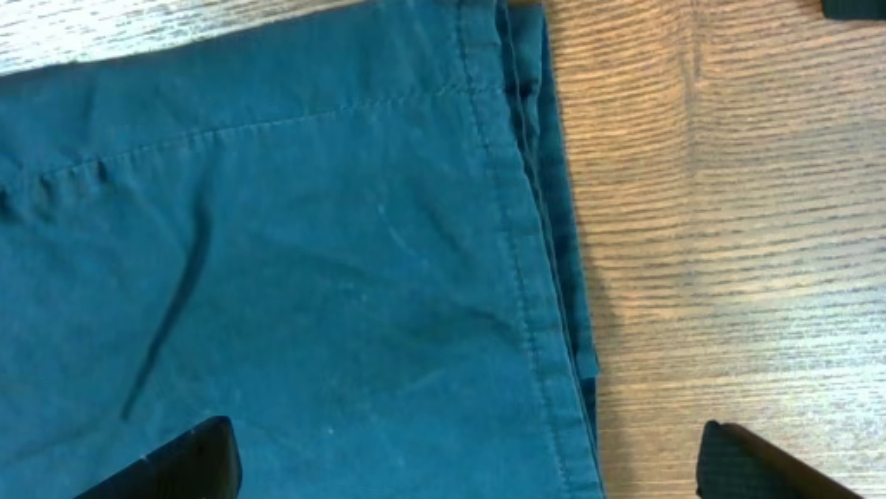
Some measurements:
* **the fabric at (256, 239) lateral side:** Left.
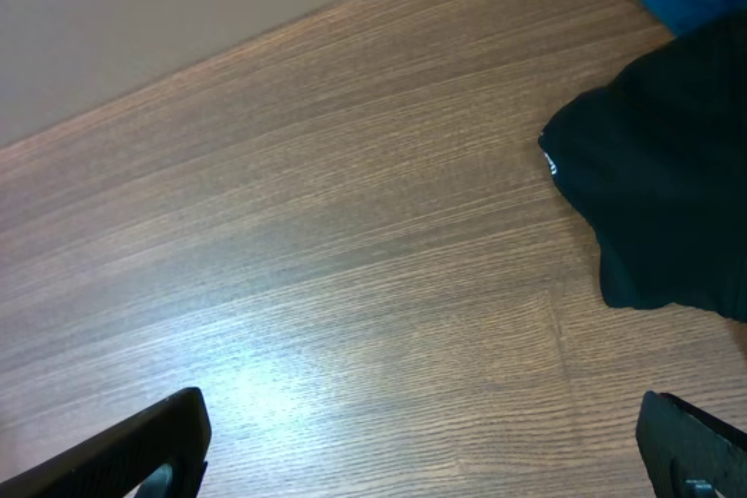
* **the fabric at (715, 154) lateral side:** Right.
